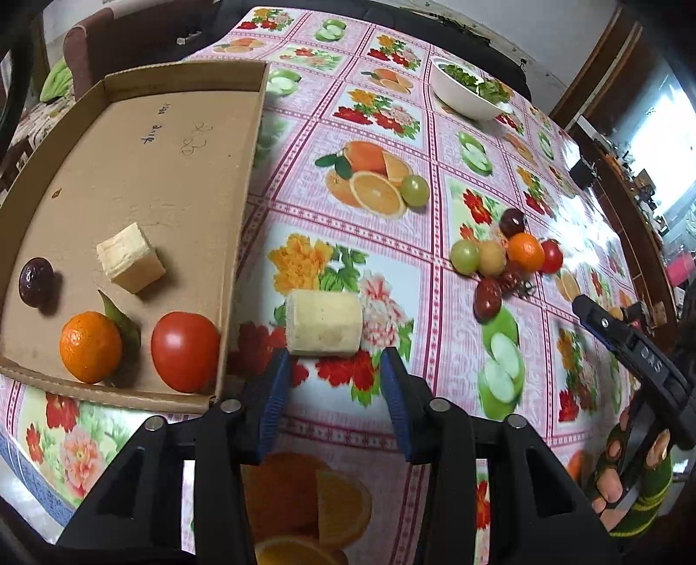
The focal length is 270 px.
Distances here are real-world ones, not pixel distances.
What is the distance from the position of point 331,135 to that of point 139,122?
0.615 ft

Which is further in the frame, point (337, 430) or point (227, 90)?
point (227, 90)

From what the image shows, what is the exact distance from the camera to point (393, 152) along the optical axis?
0.732ft

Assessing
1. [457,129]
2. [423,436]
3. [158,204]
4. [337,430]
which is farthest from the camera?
[457,129]

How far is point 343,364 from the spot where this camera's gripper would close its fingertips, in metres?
0.008

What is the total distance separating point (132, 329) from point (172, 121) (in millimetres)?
185

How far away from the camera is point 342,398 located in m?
0.125

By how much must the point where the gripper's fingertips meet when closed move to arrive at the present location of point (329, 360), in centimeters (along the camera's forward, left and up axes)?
(0.2, 0.2, -0.4)

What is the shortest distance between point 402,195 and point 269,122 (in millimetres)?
135

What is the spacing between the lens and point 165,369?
0.086 meters

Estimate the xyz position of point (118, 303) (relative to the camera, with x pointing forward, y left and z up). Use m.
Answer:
(0.110, 0.117, -0.010)

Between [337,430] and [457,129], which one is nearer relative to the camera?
[337,430]

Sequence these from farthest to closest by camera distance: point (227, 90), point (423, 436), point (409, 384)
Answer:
point (227, 90)
point (409, 384)
point (423, 436)

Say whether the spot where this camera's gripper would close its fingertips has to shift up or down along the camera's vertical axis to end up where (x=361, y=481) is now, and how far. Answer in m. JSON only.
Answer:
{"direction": "down", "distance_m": 0.061}

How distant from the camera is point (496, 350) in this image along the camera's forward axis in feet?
0.519

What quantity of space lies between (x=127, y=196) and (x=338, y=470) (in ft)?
0.686

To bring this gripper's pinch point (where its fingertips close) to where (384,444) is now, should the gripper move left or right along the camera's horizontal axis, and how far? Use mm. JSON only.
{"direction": "right", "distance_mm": 25}

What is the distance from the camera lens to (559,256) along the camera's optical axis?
188mm

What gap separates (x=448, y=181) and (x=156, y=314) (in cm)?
25.5

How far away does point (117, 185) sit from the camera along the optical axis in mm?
136

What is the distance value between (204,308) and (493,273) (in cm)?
18.8

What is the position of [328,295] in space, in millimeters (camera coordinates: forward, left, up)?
(121, 3, -5)

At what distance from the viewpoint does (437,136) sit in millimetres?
259

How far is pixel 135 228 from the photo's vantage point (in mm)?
103

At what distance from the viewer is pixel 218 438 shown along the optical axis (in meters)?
0.061

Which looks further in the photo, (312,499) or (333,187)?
(333,187)

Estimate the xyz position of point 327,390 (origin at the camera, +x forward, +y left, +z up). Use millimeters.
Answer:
(125, 4, -52)
